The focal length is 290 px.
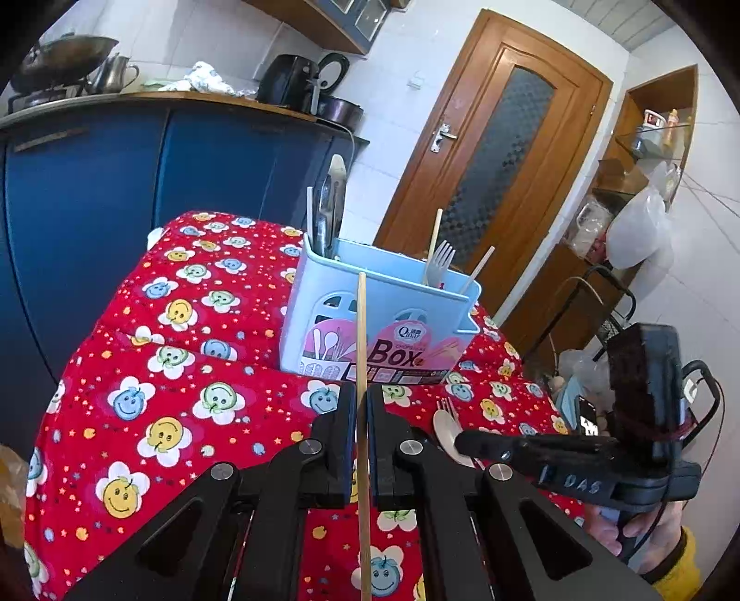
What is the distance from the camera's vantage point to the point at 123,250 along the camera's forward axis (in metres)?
0.47

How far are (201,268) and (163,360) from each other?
147mm

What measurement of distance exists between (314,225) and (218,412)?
0.17m

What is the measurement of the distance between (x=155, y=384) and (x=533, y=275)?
5.440 feet

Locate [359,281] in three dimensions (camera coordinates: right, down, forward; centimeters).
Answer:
(-0.2, -1.9, 15.7)

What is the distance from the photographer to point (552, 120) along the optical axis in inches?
39.85

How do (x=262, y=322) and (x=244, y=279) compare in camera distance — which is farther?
(x=244, y=279)

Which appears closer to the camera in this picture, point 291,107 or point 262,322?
point 262,322

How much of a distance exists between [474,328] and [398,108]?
1.52m

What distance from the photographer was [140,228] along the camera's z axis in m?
0.49

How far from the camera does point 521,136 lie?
1128 mm

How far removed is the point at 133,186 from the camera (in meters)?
0.41

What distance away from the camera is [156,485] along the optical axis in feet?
0.39

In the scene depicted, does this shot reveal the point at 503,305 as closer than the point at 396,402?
No

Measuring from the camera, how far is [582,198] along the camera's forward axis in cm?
108.1

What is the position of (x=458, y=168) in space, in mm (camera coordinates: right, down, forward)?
(508, -793, 1325)

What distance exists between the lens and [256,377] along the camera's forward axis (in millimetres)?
224
